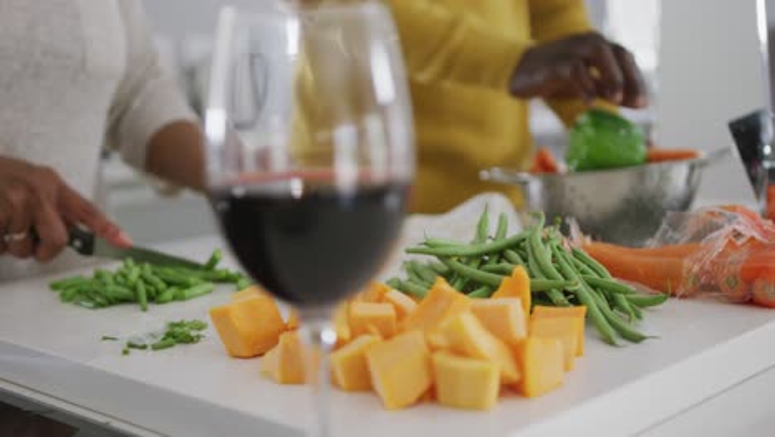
Q1. Estimate depth: the orange carrot seen at (653, 250). Answer in a sentence.
A1. The estimated depth of the orange carrot seen at (653, 250) from the camera is 1.59 m.

Q2. distance camera the kitchen knife seen at (121, 254)
Answer in a sentence.
A2. The kitchen knife seen at (121, 254) has a depth from the camera of 1.87 m.

Q3. Distance from camera: which is greater, the pile of green beans seen at (543, 272) or the stainless steel bowl seen at (613, 196)? Answer in a sentence.
A3. Of the pair the pile of green beans seen at (543, 272) and the stainless steel bowl seen at (613, 196), the one farther out is the stainless steel bowl.

Q4. Ranking pixel (265, 35) and pixel (683, 374) by distance from the camera, which comes out farther? Answer in a sentence.
A4. Measured from the camera, the farther of pixel (265, 35) and pixel (683, 374) is pixel (683, 374).

Q5. How far is pixel (433, 30) from where the picture was taken? Answer in a sentence.
A5. Pixel (433, 30) is at a depth of 2.43 m.

Q6. depth from camera for pixel (606, 199)
Answer in a sentence.
A6. The estimated depth of pixel (606, 199) from the camera is 1.86 m.

Q7. How far from the pile of green beans seen at (543, 272) is the orange carrot seen at (653, 250)? Answer in a sentence.
A7. The orange carrot seen at (653, 250) and the pile of green beans seen at (543, 272) sit about 0.17 m from each other.

